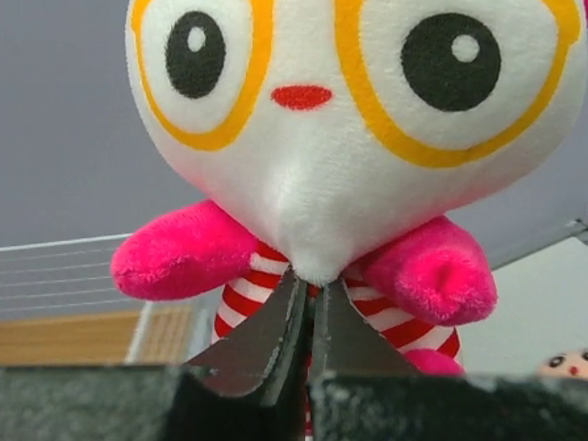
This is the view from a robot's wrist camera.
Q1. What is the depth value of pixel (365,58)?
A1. 4.0 inches

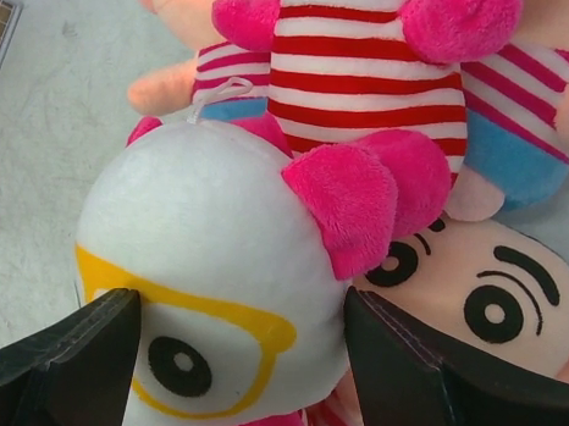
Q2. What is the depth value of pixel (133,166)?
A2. 5.6 inches

